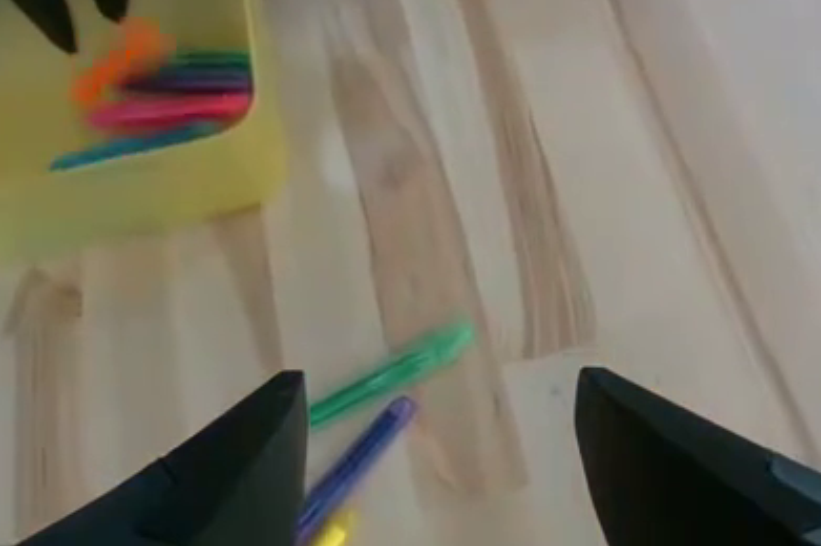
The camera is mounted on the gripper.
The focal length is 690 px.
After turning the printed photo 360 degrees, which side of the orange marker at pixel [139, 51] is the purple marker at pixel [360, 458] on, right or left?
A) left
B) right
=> B
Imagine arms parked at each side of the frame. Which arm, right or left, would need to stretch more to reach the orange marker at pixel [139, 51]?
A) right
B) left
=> A
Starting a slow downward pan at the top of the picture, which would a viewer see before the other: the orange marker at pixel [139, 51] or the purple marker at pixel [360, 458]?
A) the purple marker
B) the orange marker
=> B
